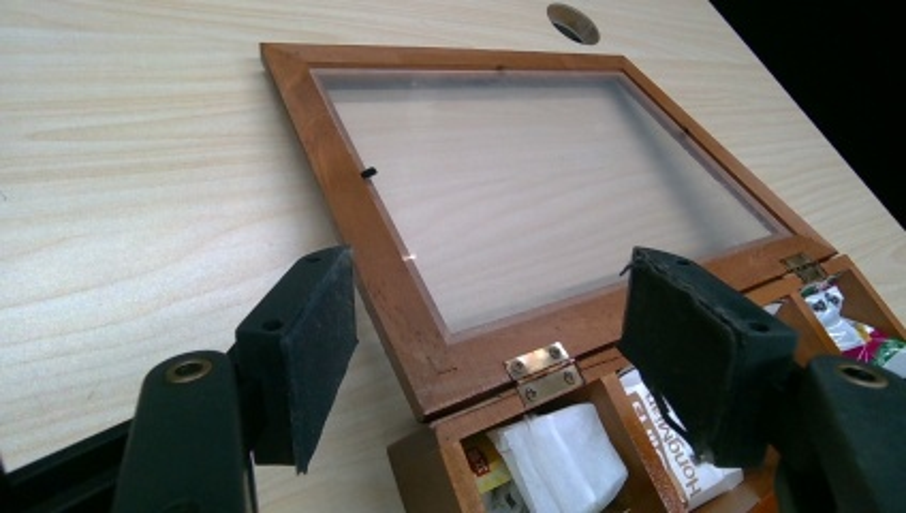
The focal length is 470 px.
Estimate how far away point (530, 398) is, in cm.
14.2
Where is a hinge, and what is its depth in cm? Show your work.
Location: (541, 370)
Opposite edges: (534, 351), (554, 396)
Apparent size = √((554 - 534)² + (396 - 351)²) = 49 px
Actual size ≈ 1.5 cm
Depth = focal length · actual size / apparent size = 470 · 1.5 / 49 = 14.4 cm
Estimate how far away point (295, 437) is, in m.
0.071
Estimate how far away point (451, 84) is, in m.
0.282
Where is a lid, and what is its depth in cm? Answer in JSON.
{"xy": [511, 165], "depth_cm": 26.6}
